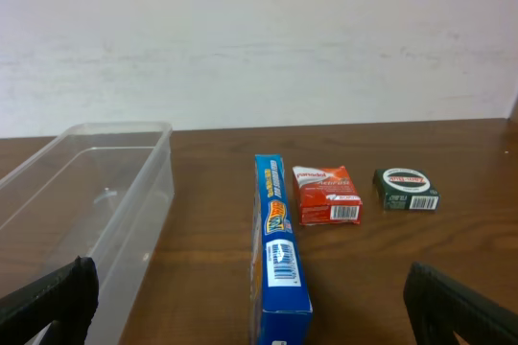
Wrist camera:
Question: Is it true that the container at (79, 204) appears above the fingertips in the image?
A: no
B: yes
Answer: B

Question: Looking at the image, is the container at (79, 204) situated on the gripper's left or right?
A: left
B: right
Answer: A

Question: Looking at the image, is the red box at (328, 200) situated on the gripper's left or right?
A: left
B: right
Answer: B

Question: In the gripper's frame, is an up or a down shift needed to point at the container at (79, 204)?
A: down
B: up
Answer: A

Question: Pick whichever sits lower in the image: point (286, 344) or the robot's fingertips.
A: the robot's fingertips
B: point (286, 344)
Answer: B

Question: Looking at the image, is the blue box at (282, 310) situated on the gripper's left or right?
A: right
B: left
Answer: A

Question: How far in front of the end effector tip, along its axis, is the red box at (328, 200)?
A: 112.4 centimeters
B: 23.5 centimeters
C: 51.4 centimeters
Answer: B

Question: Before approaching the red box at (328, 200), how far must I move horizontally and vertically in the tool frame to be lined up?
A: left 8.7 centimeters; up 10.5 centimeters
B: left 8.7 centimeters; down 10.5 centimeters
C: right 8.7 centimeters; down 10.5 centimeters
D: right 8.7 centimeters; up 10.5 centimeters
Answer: C

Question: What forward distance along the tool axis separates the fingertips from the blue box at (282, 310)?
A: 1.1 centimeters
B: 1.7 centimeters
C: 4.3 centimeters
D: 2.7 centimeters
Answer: C

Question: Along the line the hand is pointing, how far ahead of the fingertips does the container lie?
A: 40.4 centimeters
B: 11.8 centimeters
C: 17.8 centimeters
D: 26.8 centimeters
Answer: D

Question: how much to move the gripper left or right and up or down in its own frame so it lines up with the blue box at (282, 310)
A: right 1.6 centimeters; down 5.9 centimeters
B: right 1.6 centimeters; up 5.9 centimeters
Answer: A

